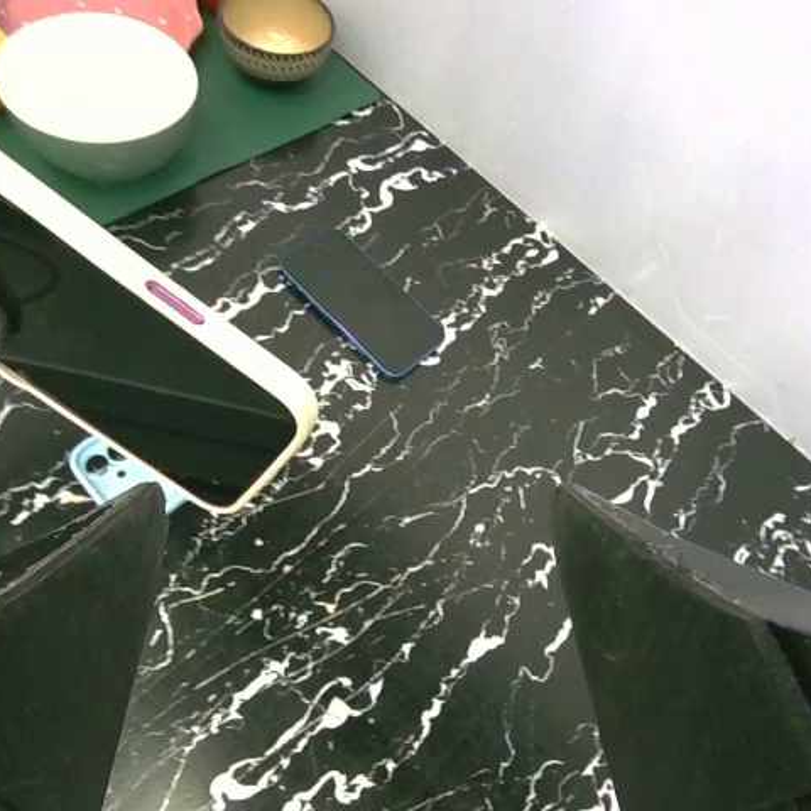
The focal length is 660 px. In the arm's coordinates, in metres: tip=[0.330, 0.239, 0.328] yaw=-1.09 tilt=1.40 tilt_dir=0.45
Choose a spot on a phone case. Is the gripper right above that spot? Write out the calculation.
Phone case: pixel (119, 473)
Where the gripper would land: (271, 690)
Offset right in the image ≈ -0.116 m
Offset up in the image ≈ 0.137 m
Image right, in the arm's axes = (cos(yaw), sin(yaw)) = (cos(-1.09), sin(-1.09)) = (0.462, -0.887)
Image up, in the arm's axes = (-sin(yaw), cos(yaw)) = (0.887, 0.462)
Move = offset right × image right + offset up × image up = -0.116 × (0.462, -0.887) + 0.137 × (0.887, 0.462) = (0.068, 0.166) m
Goal = tip + move = (0.330, 0.239) + (0.068, 0.166) = (0.398, 0.405) m
Distance to move = √(0.068² + 0.166²) = 0.179 m
Lined up (within 0.02 m)? 0.179 ≥ 0.02, so no
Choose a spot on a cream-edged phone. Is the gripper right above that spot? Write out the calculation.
Cream-edged phone: pixel (228, 423)
Where the gripper would land: (271, 690)
Offset right in the image ≈ -0.032 m
Offset up in the image ≈ 0.042 m
Image right, in the arm's axes = (cos(yaw), sin(yaw)) = (cos(-1.09), sin(-1.09)) = (0.462, -0.887)
Image up, in the arm's axes = (-sin(yaw), cos(yaw)) = (0.887, 0.462)
Move = offset right × image right + offset up × image up = -0.032 × (0.462, -0.887) + 0.042 × (0.887, 0.462) = (0.022, 0.048) m
Goal = tip + move = (0.330, 0.239) + (0.022, 0.048) = (0.352, 0.287) m
Distance to move = √(0.022² + 0.048²) = 0.053 m
Lined up (within 0.02 m)? 0.053 ≥ 0.02, so no
